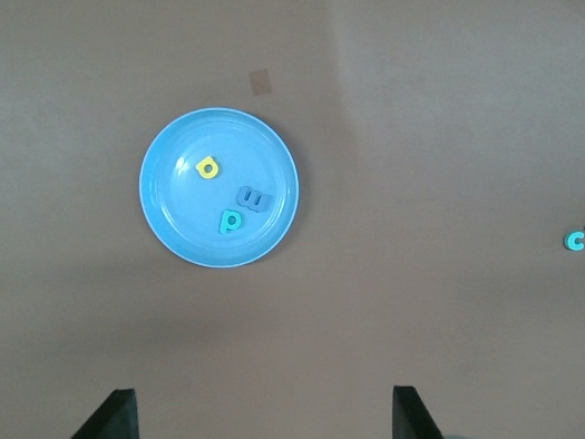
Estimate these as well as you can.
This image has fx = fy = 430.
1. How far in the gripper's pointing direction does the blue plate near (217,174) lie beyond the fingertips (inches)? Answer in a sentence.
The blue plate near (217,174) lies ahead of the gripper tips, along the gripper axis, by 15.6 inches.
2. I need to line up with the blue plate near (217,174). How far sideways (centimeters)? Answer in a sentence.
In the left-right direction, the blue plate near (217,174) is displaced from the claw by 8.8 centimeters to the left.
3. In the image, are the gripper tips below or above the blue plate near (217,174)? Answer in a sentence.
The gripper tips appear below the blue plate near (217,174) in the image.
